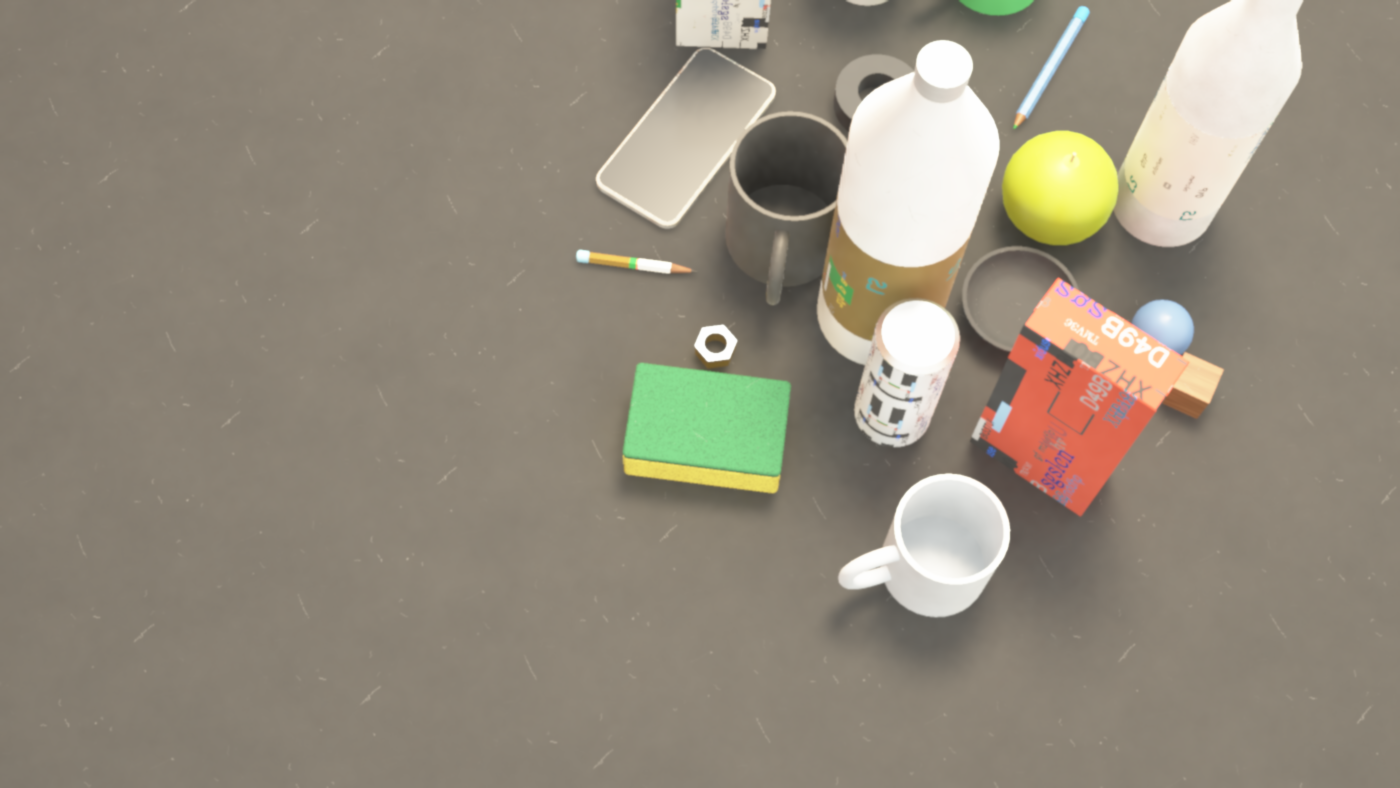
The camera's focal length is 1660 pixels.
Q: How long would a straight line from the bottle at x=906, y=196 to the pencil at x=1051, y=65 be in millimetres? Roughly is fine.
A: They're about 368 mm apart.
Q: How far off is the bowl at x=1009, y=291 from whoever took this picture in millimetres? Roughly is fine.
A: The bowl at x=1009, y=291 sits about 1196 mm away.
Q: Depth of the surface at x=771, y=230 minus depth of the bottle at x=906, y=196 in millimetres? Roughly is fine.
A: 166 mm more distance.
